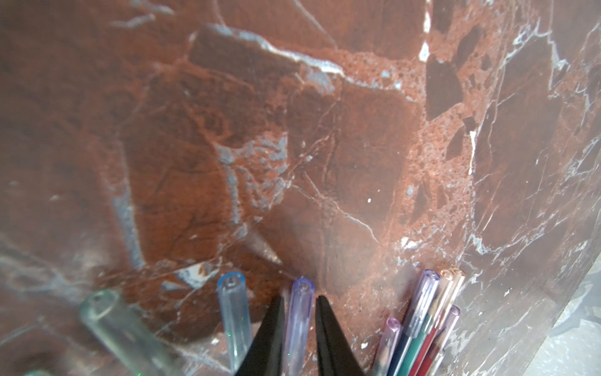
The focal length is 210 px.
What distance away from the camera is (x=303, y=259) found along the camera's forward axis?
3.69 inches

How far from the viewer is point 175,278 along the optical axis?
7.2 cm

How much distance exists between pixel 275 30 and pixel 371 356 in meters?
0.19

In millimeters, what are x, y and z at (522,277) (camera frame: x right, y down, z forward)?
(262, 99, 246)

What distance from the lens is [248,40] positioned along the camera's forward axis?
0.06m

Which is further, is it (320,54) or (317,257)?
(317,257)

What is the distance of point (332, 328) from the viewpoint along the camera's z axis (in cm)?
7.3

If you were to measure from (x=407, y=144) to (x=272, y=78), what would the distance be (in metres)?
0.07

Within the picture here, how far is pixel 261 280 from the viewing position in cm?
8.8

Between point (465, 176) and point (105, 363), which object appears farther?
point (465, 176)

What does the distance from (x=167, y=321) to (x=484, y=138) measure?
0.18 metres

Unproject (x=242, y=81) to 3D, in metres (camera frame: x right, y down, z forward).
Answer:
(-0.017, -0.029, 0.063)

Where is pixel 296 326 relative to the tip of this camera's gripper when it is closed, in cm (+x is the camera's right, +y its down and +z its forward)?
(-0.1, 1.1, 0.4)

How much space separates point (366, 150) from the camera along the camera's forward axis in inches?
3.55

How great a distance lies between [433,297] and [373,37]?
0.16m

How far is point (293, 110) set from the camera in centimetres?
7.2

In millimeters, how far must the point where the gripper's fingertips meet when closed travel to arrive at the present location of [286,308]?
7

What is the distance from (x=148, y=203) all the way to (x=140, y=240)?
1.1 cm

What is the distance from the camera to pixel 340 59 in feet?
0.24

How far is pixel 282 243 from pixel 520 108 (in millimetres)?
166

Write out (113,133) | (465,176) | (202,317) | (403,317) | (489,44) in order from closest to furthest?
(113,133), (202,317), (489,44), (465,176), (403,317)

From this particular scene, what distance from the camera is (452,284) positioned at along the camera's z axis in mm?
153

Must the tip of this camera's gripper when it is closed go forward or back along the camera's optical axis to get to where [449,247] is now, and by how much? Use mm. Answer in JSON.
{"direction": "forward", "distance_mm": 52}

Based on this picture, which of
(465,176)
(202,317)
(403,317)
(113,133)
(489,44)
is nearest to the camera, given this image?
(113,133)

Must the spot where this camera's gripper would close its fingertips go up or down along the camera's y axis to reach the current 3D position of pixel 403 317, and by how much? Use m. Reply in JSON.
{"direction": "down", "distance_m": 0.037}

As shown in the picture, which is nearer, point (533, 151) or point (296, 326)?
point (296, 326)

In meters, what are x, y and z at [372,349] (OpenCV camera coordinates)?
(0.051, 0.105, 0.146)
